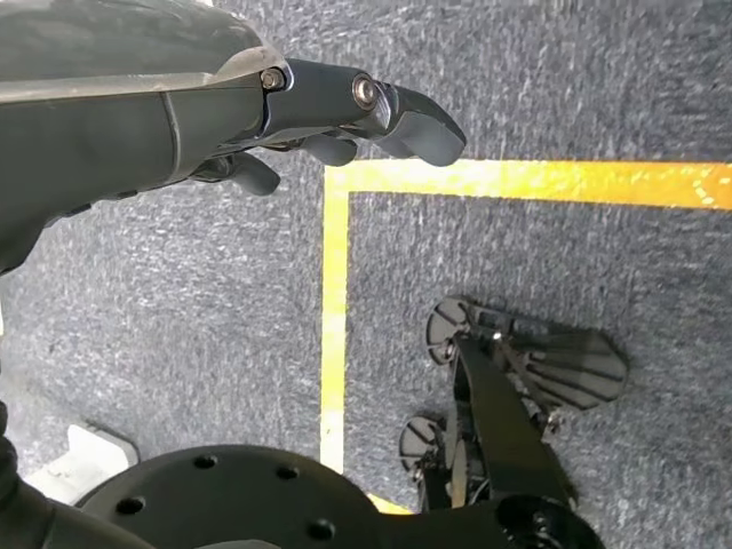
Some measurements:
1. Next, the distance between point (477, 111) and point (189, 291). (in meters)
0.682
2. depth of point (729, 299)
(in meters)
0.607
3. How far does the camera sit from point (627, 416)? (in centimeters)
68.0
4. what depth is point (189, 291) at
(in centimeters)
103.8
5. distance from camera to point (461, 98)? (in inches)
27.9
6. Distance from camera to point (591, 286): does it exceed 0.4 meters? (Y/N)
Y
